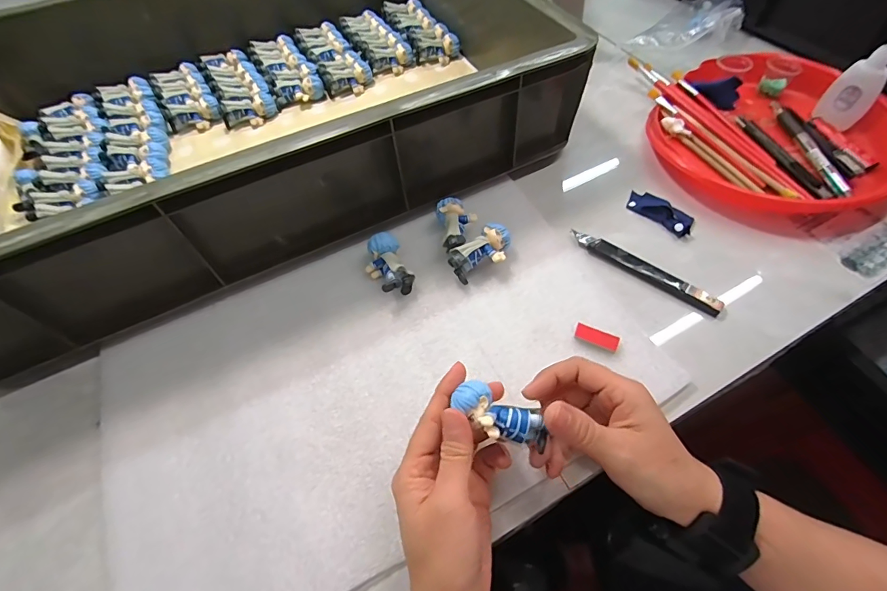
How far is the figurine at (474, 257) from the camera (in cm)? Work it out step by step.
Edge pixels: (452, 268), (509, 233)
Real span across the view ≈ 6.1 cm
Apparent span = √((509 - 452)² + (268 - 233)²) = 67 px
Focal length ≈ 430 px
Distance from the camera = focal length × real span / apparent span = 430 × 6.1 / 67 = 39.1 cm
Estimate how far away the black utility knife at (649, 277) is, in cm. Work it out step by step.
Edge pixels: (571, 231), (721, 311)
Real span across the view ≈ 15.2 cm
Apparent span = √((721 - 571)² + (311 - 231)²) = 170 px
Distance from the camera = focal length × real span / apparent span = 430 × 15.2 / 170 = 38.4 cm
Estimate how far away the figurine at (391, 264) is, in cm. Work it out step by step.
Edge pixels: (375, 234), (405, 295)
Real span across the view ≈ 6.1 cm
Apparent span = √((405 - 375)² + (295 - 234)²) = 68 px
Distance from the camera = focal length × real span / apparent span = 430 × 6.1 / 68 = 38.6 cm
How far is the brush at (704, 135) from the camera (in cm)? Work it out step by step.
Edge pixels: (629, 55), (783, 196)
Real span across the view ≈ 23.4 cm
Apparent span = √((783 - 629)² + (196 - 55)²) = 209 px
Distance from the camera = focal length × real span / apparent span = 430 × 23.4 / 209 = 48.1 cm
